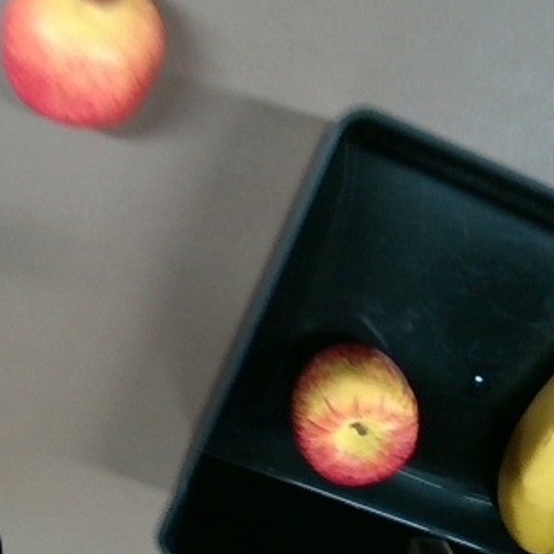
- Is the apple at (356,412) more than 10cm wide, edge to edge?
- no
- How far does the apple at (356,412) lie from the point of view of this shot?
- 0.366m
